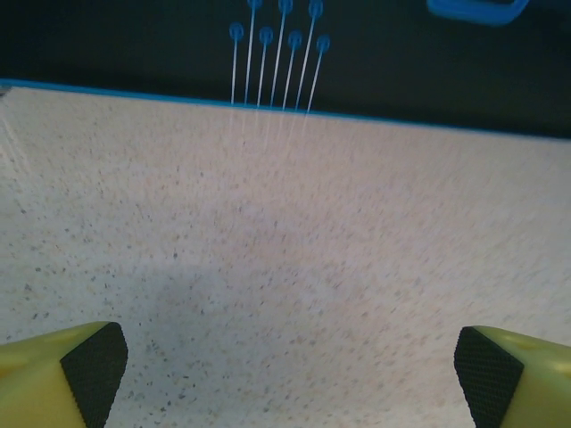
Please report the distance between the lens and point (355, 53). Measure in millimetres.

463 millimetres.

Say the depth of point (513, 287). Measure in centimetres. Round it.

32 centimetres.

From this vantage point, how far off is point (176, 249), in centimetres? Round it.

30 centimetres.

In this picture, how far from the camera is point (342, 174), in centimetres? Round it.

40 centimetres.

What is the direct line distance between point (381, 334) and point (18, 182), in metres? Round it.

0.35 metres.

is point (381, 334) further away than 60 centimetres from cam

No.

